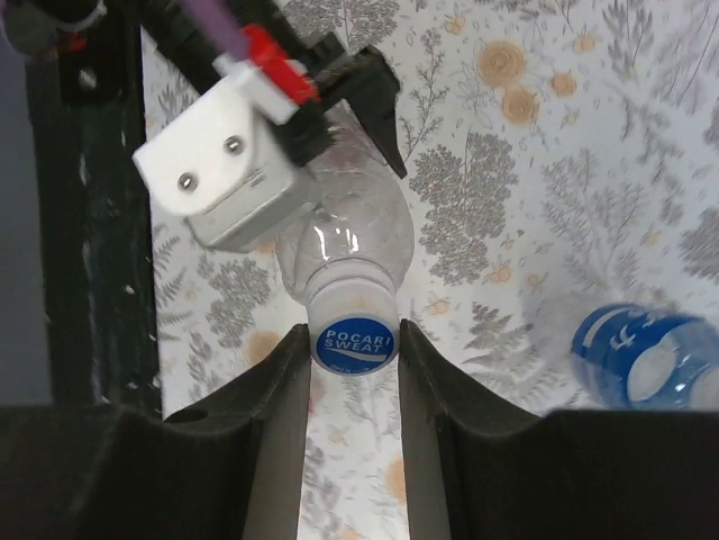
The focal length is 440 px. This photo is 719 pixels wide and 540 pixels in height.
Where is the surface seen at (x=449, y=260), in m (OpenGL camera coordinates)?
(0.077, 0.012, -0.380)

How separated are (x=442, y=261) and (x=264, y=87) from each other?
28.8 centimetres

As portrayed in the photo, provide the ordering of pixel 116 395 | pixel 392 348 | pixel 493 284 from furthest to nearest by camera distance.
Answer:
pixel 116 395 > pixel 493 284 > pixel 392 348

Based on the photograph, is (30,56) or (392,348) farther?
(30,56)

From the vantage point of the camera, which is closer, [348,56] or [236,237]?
[236,237]

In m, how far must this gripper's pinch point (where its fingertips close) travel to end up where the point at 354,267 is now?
0.022

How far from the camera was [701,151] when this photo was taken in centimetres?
34.8

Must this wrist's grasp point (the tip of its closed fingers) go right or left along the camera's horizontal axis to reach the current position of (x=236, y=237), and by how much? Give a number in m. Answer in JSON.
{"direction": "left", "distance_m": 0.039}

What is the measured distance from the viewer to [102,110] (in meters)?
0.437

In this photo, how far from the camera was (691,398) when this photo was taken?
18.0 cm

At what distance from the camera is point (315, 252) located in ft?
0.546

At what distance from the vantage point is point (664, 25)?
35.3cm

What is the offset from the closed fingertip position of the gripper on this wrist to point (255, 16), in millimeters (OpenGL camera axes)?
(-42, 127, -33)

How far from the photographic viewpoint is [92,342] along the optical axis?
43.6 cm

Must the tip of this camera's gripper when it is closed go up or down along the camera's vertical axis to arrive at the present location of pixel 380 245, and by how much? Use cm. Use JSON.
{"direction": "up", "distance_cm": 3.0}

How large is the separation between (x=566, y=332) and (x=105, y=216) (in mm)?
444

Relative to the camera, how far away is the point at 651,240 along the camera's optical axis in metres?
0.354

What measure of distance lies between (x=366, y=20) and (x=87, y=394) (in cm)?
44.7

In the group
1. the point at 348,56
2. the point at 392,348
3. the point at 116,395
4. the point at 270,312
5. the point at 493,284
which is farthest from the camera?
the point at 116,395

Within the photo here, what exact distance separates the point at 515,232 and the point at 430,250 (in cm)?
7.2

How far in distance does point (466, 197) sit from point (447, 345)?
0.128 m

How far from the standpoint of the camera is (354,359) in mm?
141

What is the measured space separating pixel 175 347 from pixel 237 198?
32.8cm

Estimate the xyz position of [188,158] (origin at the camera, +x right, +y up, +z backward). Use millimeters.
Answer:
(-54, 37, -138)

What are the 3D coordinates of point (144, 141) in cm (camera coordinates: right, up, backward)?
(-21.2, 13.2, -43.2)

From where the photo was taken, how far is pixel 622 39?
358 mm
